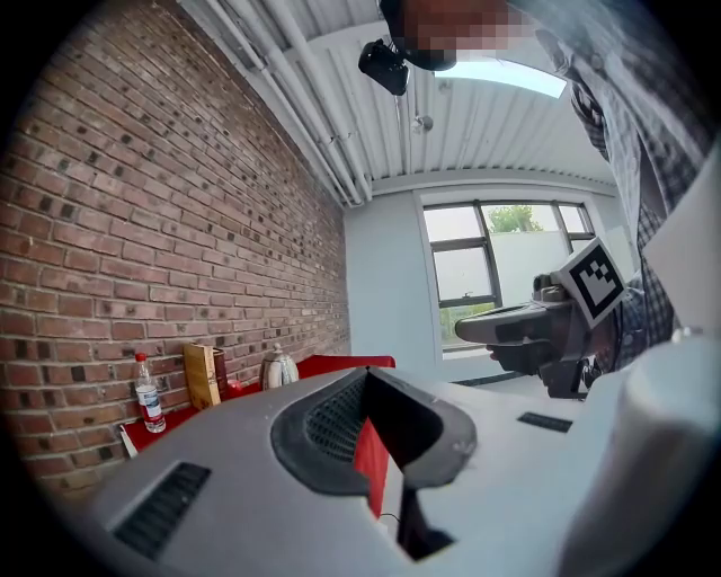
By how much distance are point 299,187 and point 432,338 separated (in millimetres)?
2124

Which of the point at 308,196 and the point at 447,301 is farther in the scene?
the point at 447,301

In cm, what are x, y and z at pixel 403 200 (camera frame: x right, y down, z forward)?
(58.0, -122.6, 226.3)

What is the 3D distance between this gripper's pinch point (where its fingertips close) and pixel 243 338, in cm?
83.8

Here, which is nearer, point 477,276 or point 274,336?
point 274,336

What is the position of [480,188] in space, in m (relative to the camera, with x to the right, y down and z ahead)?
(1.704, -1.409, 2.003)

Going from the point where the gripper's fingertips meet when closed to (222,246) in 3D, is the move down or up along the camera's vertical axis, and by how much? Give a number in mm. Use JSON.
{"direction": "up", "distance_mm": 227}

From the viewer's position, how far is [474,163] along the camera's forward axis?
1.89 m

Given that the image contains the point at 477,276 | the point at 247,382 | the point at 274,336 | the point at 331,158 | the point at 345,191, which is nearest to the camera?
the point at 247,382

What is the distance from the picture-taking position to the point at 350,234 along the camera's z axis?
233.9cm

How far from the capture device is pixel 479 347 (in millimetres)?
1990

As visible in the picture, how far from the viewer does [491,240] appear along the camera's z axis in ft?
7.07

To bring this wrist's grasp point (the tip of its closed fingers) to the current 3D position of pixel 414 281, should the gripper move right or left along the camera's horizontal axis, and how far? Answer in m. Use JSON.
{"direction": "right", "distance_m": 0.626}

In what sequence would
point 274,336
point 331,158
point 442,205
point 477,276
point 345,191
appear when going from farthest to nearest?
point 442,205 → point 477,276 → point 345,191 → point 331,158 → point 274,336

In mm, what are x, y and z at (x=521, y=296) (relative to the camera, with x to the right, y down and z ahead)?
(2273, 168, 1943)

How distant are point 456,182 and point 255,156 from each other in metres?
2.41

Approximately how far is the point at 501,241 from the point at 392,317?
6.640 feet

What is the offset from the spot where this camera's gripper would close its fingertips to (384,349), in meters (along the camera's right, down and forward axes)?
(0.258, 0.753, 1.930)

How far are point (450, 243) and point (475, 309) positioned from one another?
0.99m

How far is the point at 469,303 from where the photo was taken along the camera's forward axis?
2.12 m

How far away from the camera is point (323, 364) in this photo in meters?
1.03

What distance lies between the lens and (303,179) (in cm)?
134.2

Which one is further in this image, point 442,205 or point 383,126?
point 442,205

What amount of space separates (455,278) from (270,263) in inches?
87.77

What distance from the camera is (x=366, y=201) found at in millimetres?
2248

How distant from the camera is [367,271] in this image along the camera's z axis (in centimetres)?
221.8

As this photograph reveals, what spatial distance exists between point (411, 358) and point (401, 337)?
0.30 m
